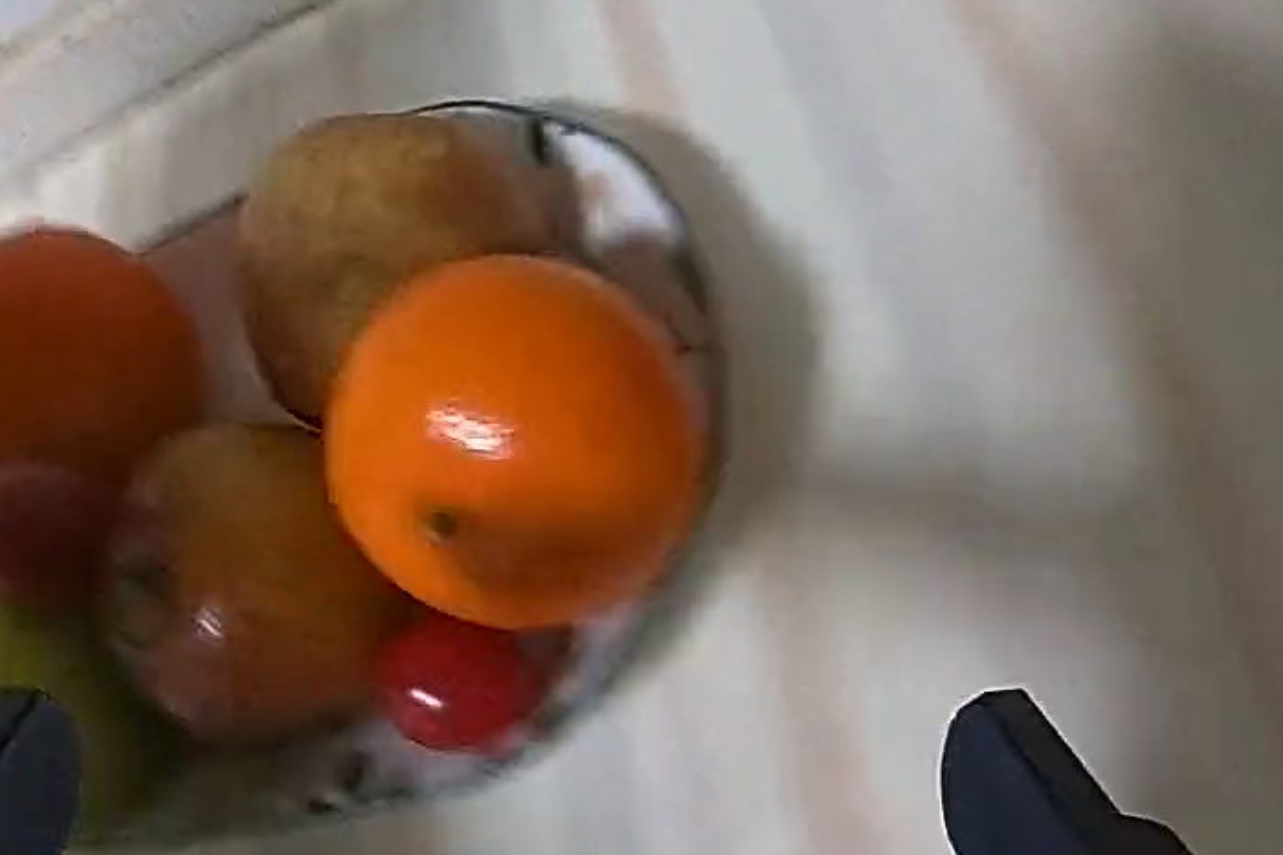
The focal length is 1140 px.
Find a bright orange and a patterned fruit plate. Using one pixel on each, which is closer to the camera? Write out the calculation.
Bright orange: at (518, 441), depth: about 16.4 cm
Patterned fruit plate: at (610, 210), depth: about 23.2 cm
Depths: 16.4 < 23.2
Closer: bright orange
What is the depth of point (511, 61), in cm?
29.7
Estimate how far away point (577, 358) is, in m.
0.165
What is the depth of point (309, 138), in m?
0.217
